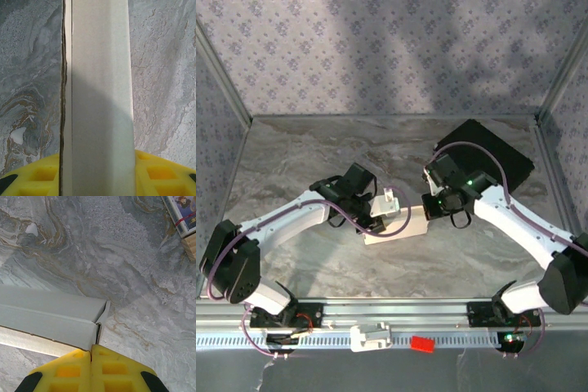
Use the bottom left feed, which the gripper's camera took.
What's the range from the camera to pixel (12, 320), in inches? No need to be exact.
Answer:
4 in.
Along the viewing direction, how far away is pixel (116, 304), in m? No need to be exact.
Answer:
0.23 m.
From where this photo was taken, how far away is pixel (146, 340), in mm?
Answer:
228 mm.
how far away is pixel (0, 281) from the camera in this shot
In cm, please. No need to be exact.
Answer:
25 cm.
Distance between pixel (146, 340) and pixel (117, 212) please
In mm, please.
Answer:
183 mm.
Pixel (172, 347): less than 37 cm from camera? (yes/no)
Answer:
Yes.
